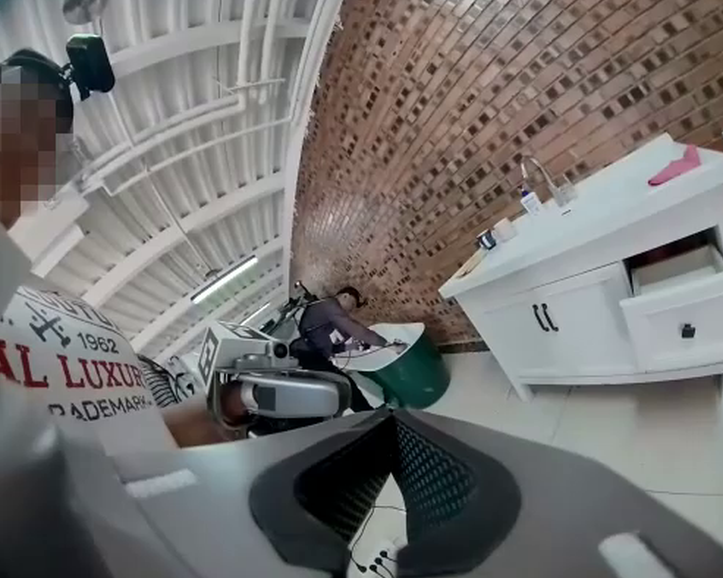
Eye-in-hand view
Report the depth value at the point at (x=336, y=251).

9.7 ft.

please estimate depth for the point at (x=437, y=313)

6.7 ft.

How far off is the point at (x=357, y=116) from whoever took this picture?

4.6 ft.

What is the depth value of the point at (x=310, y=185)?

8.1 ft.

how far apart the point at (x=499, y=182) and the point at (x=336, y=251)

7.4 ft.

Is the point at (x=522, y=421) at a shallower depth than the point at (x=302, y=189)?

Yes.

Say the depth of the point at (x=499, y=182).

3.2 ft.

